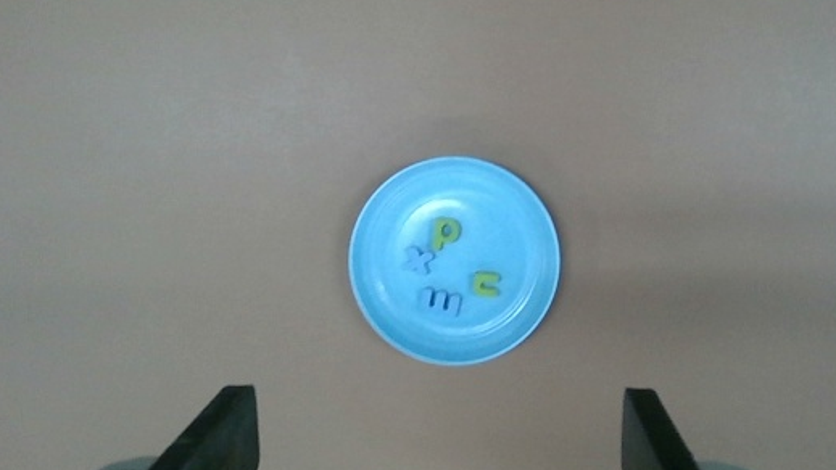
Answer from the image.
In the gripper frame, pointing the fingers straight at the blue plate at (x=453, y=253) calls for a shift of 2 centimeters to the left and 4 centimeters down.
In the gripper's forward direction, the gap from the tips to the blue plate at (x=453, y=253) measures 45 centimeters.
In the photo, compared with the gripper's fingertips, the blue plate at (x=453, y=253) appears higher.
